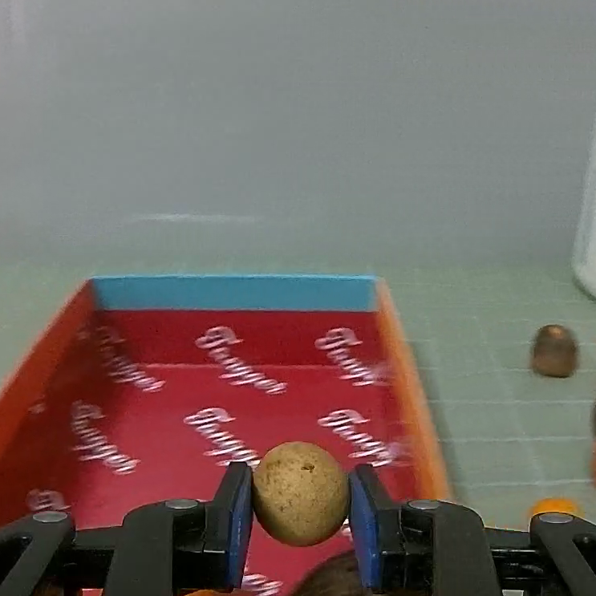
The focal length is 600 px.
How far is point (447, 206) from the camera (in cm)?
51.8
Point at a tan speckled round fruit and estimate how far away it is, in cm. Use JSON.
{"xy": [299, 491], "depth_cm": 12.8}
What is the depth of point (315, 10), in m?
0.451
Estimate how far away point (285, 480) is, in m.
0.130
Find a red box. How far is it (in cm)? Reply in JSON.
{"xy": [222, 389], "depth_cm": 33.4}
